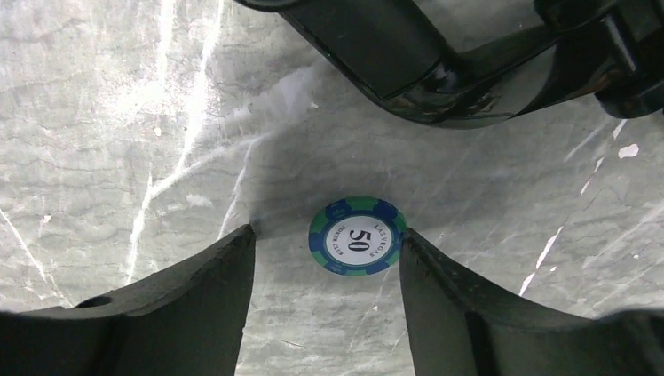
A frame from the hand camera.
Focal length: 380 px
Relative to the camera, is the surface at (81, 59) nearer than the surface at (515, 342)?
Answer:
no
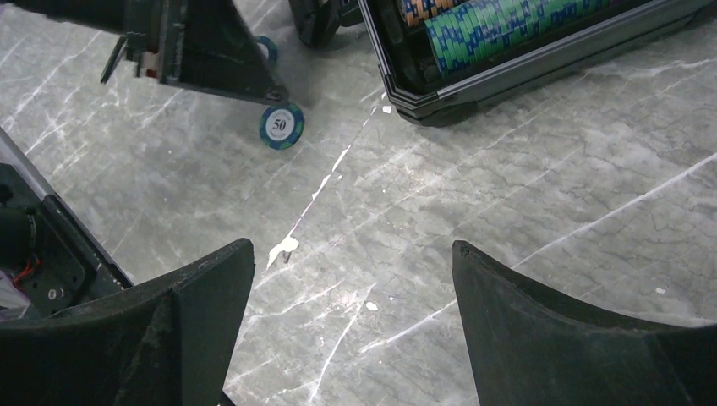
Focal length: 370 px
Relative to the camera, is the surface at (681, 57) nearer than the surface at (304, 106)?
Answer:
yes
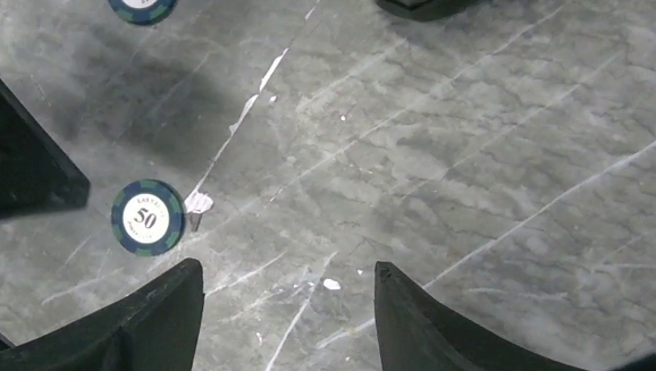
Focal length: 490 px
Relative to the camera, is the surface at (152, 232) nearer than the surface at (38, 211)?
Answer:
no
